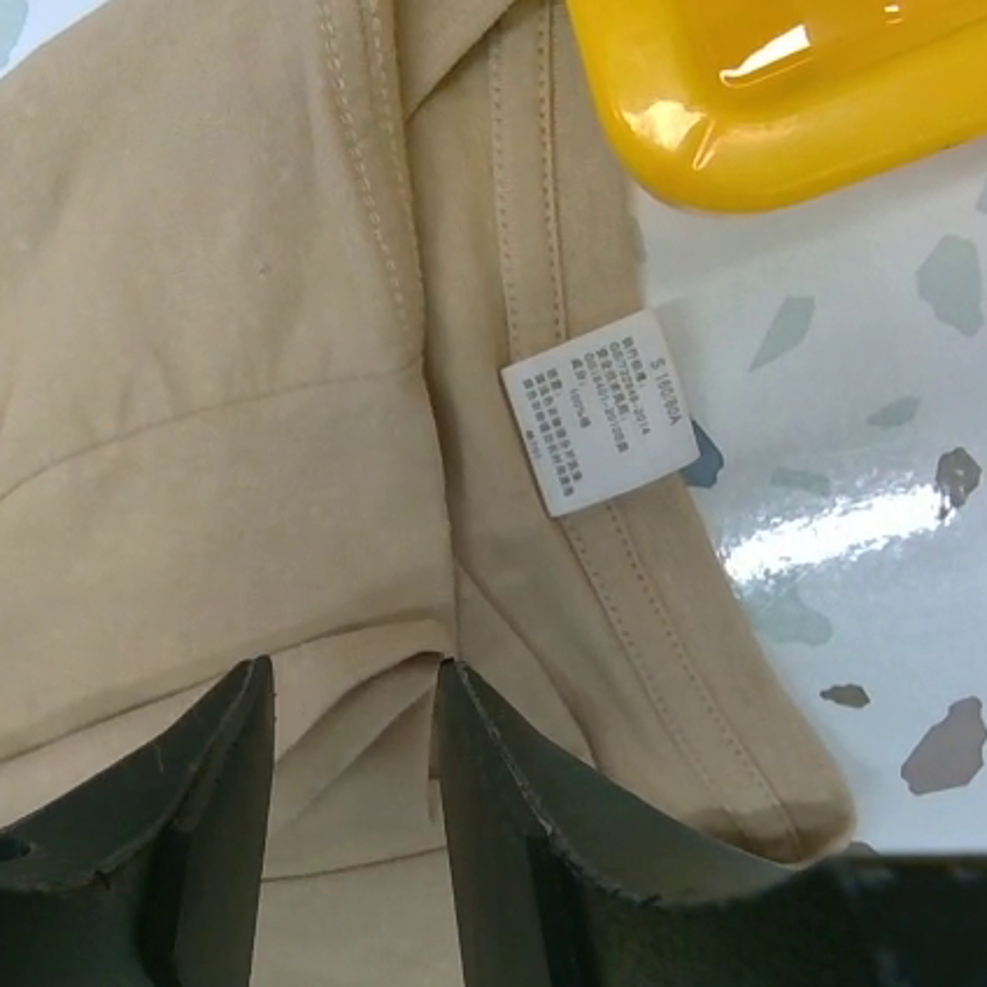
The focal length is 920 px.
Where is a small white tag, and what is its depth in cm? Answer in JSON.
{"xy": [599, 401], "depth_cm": 17.1}
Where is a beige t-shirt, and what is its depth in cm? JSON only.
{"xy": [117, 408], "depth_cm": 19.3}
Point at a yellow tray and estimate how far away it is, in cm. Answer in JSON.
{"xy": [739, 103], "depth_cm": 10.5}
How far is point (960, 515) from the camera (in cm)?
16.8
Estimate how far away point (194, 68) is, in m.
0.175
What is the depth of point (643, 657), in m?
0.189
